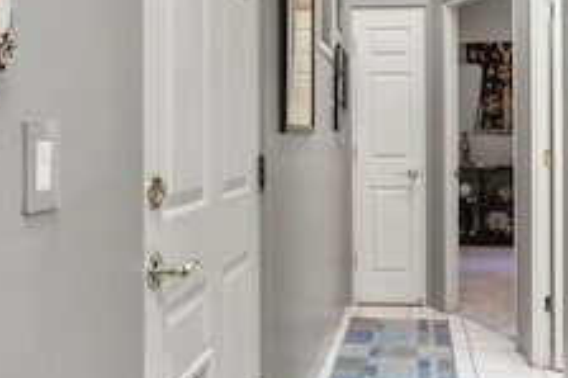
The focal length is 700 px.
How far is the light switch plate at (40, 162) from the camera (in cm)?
95.9
